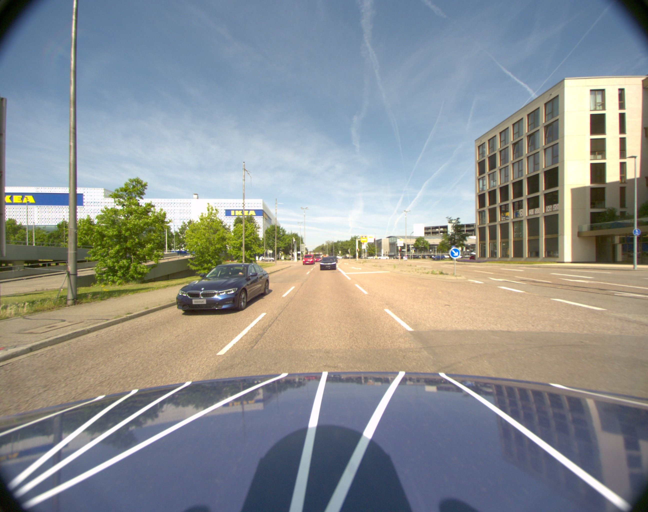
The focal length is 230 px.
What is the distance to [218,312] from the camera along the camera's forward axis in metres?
6.28

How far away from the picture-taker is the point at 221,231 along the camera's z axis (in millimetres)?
24626

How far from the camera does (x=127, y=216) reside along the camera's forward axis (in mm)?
14319

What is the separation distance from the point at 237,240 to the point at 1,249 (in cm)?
3343

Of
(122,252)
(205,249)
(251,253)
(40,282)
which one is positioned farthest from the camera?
(251,253)

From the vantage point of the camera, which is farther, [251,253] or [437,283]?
[251,253]

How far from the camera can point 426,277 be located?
15.7 meters

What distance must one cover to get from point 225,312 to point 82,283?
14207 millimetres

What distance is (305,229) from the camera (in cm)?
6031

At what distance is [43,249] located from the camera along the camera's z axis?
21.2m

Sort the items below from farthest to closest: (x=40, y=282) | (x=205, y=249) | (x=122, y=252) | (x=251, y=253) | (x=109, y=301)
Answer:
1. (x=251, y=253)
2. (x=205, y=249)
3. (x=40, y=282)
4. (x=122, y=252)
5. (x=109, y=301)

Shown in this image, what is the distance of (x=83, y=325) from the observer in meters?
5.87

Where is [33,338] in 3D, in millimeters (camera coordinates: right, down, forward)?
(-6272, 1710, 4889)

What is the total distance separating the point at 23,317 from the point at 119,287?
8.78 metres

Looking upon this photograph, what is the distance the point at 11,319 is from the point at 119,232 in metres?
8.82

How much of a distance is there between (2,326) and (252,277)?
6.09 m

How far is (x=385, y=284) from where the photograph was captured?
13963 millimetres

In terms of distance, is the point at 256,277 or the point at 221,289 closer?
the point at 221,289

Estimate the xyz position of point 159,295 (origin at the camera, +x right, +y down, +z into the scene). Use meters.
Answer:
(-7.42, 1.64, 10.17)

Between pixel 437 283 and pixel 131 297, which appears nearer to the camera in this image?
pixel 131 297

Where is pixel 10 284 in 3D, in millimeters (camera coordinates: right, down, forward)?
(-21329, 1781, 15437)

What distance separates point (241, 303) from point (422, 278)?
42.2 ft

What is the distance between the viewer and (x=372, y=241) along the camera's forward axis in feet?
206
